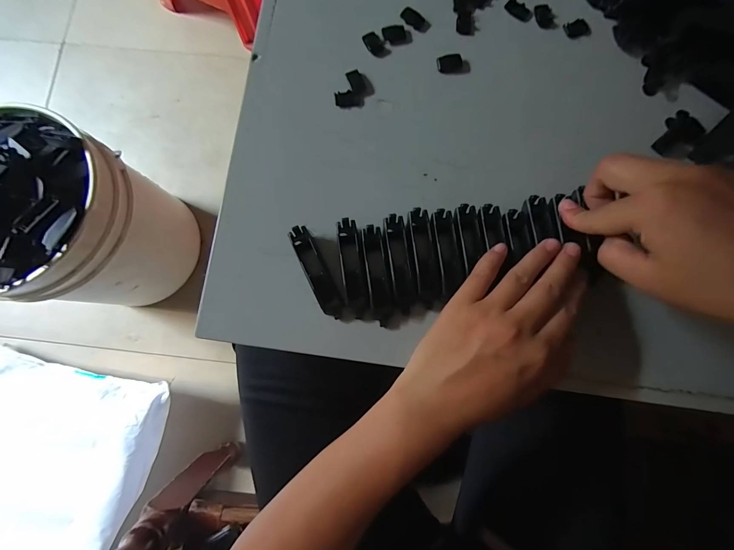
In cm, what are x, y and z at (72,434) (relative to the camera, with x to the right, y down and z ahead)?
(-76.3, 41.3, 87.7)

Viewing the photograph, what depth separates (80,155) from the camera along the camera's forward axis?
19.48 inches

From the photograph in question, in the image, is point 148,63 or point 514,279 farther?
point 148,63

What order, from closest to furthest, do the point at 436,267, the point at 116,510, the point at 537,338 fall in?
the point at 537,338 → the point at 436,267 → the point at 116,510

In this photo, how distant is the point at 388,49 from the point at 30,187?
0.529 metres

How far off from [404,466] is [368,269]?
13.6cm

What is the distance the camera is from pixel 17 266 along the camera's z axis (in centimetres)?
47.2

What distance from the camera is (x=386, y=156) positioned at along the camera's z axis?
0.930 ft

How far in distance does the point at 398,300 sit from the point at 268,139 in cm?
16.9

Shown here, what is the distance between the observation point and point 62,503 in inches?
34.40

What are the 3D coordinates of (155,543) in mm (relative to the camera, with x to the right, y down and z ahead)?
(-271, 344, 432)

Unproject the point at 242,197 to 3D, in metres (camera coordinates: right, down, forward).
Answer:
(-0.103, -0.064, 0.280)

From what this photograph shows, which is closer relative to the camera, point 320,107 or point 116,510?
point 320,107

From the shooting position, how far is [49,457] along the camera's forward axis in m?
0.840

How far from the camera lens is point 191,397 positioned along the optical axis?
2.778 ft

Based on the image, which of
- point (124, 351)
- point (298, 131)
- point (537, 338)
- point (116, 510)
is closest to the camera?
point (537, 338)

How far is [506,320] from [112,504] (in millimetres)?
814

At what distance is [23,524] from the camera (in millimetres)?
807

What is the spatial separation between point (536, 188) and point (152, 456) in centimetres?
85.0

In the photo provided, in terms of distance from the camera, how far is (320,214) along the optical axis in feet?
0.919

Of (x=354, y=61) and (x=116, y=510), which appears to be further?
(x=116, y=510)

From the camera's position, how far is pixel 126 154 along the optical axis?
888 mm

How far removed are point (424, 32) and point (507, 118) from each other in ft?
0.348
